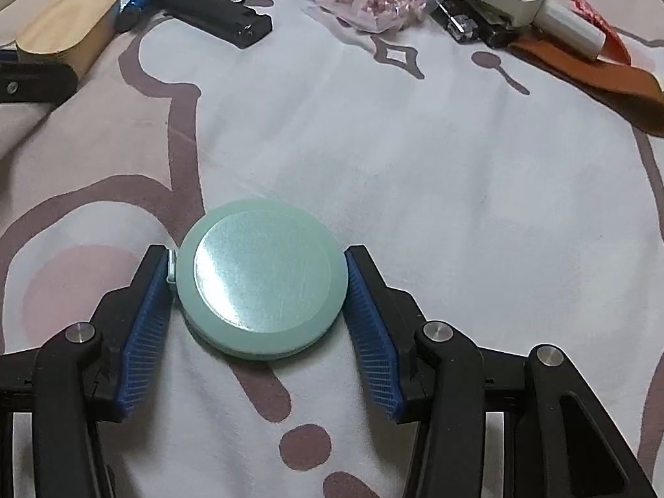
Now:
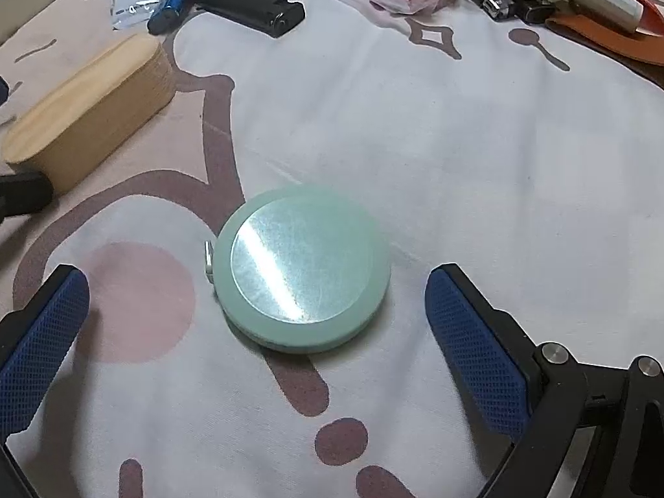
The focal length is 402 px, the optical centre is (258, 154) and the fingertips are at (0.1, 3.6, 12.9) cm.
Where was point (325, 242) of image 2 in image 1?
[286, 254]
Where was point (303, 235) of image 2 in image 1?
[264, 247]
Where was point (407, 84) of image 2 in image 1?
[369, 102]
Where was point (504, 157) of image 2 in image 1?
[461, 176]
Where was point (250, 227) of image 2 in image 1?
[213, 237]
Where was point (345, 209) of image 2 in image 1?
[306, 222]
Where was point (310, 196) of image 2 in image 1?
[272, 209]
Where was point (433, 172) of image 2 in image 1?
[392, 189]
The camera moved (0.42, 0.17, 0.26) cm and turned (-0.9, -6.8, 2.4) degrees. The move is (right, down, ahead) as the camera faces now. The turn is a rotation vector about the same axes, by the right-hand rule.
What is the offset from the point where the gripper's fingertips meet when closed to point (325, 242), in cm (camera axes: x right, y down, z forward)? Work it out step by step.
In image 1: (286, 254)
Lens distortion: small
With the camera's turn undone = (286, 254) rotated by (0.9, 6.8, -2.4) degrees = (338, 247)
Disparity in x = 338 - 325 = 13 px
Pixels from centre = 338 - 258 = 80 px
Depth = (focal length * move right - pixels from centre * move ahead) / disparity = (402 * 0.42 - 80 * 0.26) / 13 = (168.84 - 20.8) / 13 = 148.04 / 13 = 11.4 cm
Right of the camera = (x - centre x) * depth / focal length = (325 - 258) * 11.4 / 402 = 1.9 cm
Down from the camera = (y - centre y) * depth / focal length = (242 - 154) * 11.4 / 402 = 2.5 cm
From the fingertips = (right, down, depth) - fingertips = (1.9, 2.5, 11.4) - (0.1, 3.6, 12.9) = (1.8, -1.1, -1.5) cm
Between the fingers? maybe
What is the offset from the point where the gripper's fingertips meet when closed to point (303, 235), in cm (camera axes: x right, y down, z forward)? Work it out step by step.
In image 1: (264, 247)
Lens distortion: small
With the camera's turn undone = (264, 247) rotated by (0.9, 6.8, -2.4) degrees = (316, 240)
Disparity in x = 316 - 303 = 13 px
Pixels from centre = 316 - 258 = 58 px
Depth = (focal length * move right - pixels from centre * move ahead) / disparity = (402 * 0.42 - 58 * 0.26) / 13 = (168.84 - 15.08) / 13 = 153.76 / 13 = 11.8 cm
Right of the camera = (x - centre x) * depth / focal length = (303 - 258) * 11.8 / 402 = 1.3 cm
Down from the camera = (y - centre y) * depth / focal length = (235 - 154) * 11.8 / 402 = 2.4 cm
From the fingertips = (right, down, depth) - fingertips = (1.3, 2.4, 11.8) - (0.1, 3.6, 12.9) = (1.2, -1.2, -1.1) cm
Between the fingers? maybe
